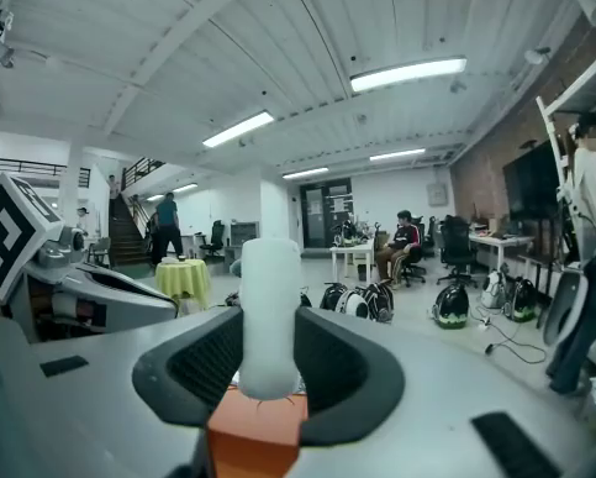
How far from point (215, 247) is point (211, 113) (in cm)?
337.2

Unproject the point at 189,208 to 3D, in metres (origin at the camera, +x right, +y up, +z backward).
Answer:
(-3.362, 0.916, -5.073)

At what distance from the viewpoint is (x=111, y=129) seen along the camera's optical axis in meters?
1.540

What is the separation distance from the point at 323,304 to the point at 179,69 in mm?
3133

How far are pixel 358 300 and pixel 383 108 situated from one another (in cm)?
281.5

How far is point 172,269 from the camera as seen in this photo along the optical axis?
184.0cm

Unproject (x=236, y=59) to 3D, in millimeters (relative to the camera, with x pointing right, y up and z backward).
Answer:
(-575, 1837, -1319)

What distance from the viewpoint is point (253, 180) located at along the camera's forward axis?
438.7 cm

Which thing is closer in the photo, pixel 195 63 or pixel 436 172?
pixel 195 63

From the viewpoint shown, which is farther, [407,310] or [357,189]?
[357,189]

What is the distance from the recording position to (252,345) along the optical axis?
96 mm

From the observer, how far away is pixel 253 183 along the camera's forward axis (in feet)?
14.414

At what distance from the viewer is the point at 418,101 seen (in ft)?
7.250

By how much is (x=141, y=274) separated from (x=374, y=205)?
610.6 cm

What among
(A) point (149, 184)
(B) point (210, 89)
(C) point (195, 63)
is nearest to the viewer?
(C) point (195, 63)

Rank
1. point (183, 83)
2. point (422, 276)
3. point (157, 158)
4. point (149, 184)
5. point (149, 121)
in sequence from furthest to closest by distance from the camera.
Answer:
point (149, 184) > point (422, 276) > point (157, 158) > point (149, 121) > point (183, 83)

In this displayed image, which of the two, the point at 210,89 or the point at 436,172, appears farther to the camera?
the point at 436,172

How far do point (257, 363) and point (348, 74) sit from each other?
8.773 feet

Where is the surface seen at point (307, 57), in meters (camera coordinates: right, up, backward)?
(0.179, 1.888, -1.431)

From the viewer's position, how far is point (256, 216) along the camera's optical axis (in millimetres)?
4452

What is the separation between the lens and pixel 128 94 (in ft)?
3.836

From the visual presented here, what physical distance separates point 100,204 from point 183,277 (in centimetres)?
409.7

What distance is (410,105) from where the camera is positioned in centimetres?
233.2
